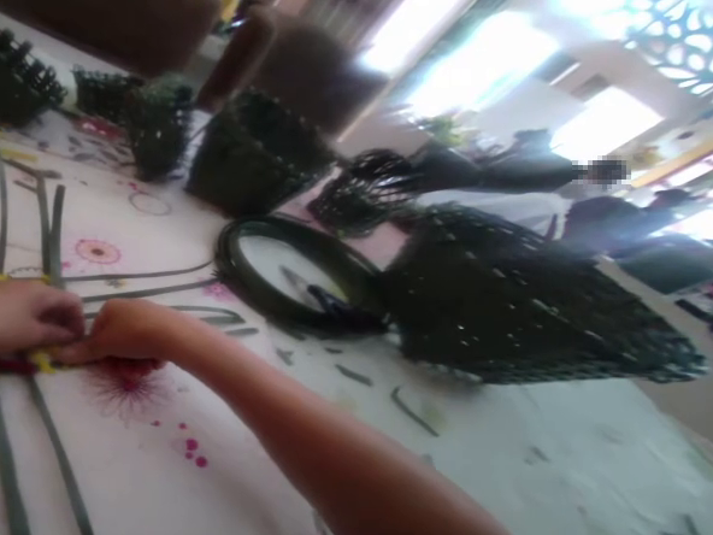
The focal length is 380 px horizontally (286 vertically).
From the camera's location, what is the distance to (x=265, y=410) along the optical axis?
21.6 centimetres

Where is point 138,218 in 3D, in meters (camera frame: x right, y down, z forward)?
(-0.266, -0.096, 0.453)

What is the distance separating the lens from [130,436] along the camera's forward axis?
0.222 meters

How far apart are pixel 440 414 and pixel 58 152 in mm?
698

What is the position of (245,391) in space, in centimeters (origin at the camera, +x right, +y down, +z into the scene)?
(-5.8, 9.7, 21.6)

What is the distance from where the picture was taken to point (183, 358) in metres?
0.219

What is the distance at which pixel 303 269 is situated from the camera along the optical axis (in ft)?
2.008

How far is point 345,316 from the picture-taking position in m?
0.544

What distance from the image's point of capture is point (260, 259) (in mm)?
571

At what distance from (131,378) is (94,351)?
0.146 feet

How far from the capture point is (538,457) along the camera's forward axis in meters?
0.588

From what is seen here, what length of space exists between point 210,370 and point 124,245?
27.2cm

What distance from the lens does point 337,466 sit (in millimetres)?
211

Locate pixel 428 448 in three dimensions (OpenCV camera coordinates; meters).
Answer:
(0.078, 0.259, 0.457)

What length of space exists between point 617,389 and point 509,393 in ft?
1.437

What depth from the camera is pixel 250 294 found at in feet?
1.508
